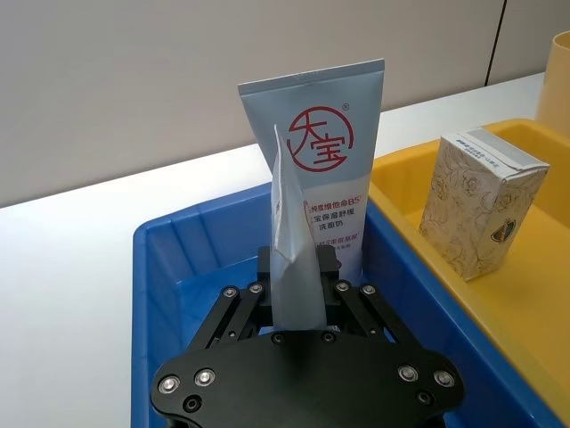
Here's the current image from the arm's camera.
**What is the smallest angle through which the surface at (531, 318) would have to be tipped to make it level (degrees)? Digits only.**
3

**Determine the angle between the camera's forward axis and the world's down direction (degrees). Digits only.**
46

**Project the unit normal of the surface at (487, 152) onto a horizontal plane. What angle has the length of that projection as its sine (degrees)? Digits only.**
3

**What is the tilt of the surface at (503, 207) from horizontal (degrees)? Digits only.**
87

